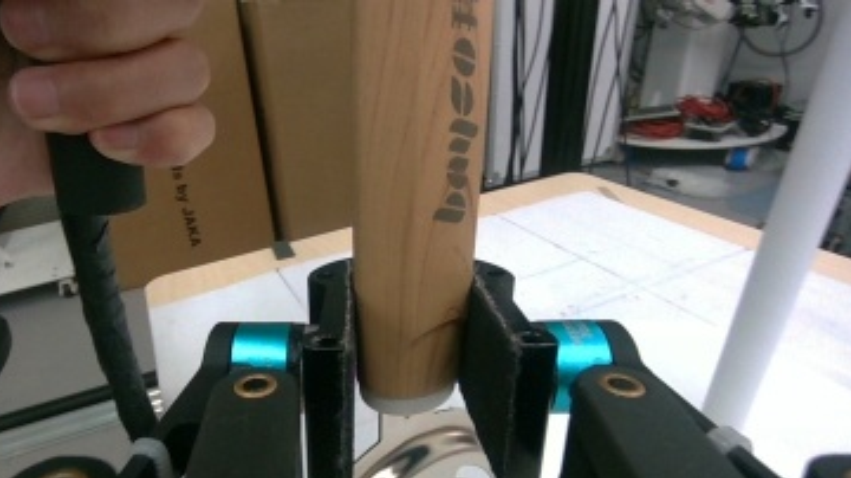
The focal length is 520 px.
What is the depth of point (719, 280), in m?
0.415
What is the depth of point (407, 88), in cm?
8.2
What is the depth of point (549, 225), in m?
0.536
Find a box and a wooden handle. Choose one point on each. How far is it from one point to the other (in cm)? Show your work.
Box: pixel (199, 223), depth ≈ 185.5 cm
Wooden handle: pixel (419, 39), depth ≈ 8.0 cm
Gap in the image plane ≈ 58.7 cm
Depth gap = 185.5 − 8.0 = 177.5 cm
Total distance = √(gap in the image plane² + depth gap²) = √(58.7² + 177.5²) = 187.0 cm
